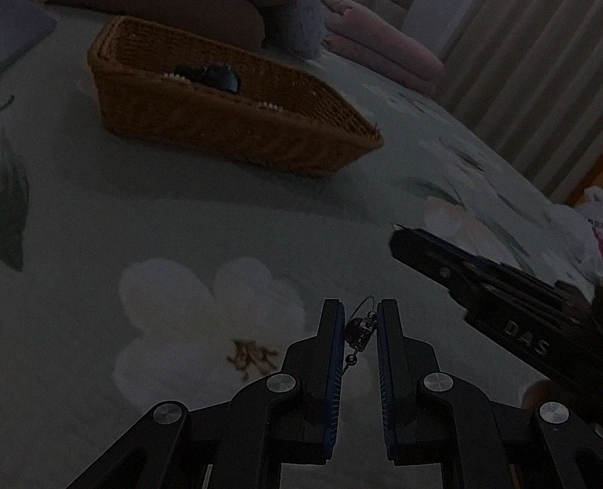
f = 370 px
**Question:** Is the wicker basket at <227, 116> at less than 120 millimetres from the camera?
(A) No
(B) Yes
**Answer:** A

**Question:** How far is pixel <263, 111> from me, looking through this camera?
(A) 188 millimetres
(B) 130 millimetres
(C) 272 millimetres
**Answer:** C

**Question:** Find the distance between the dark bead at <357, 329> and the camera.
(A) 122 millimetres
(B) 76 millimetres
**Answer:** A

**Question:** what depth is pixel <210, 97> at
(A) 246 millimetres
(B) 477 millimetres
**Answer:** A

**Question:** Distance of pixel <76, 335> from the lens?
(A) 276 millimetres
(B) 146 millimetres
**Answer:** B

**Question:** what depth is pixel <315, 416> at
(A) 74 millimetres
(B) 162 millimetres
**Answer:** A

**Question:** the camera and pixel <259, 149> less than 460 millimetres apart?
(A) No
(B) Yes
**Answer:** B

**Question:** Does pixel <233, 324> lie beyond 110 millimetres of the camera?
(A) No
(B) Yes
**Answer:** B

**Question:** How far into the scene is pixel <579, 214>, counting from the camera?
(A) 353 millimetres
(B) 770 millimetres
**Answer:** B

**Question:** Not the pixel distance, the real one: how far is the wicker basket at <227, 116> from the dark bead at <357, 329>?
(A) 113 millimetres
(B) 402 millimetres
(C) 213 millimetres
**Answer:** C

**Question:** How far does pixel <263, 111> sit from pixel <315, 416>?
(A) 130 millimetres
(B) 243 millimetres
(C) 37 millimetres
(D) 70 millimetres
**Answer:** B

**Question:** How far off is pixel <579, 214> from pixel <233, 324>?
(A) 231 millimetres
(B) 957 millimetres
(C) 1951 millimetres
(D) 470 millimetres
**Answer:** B

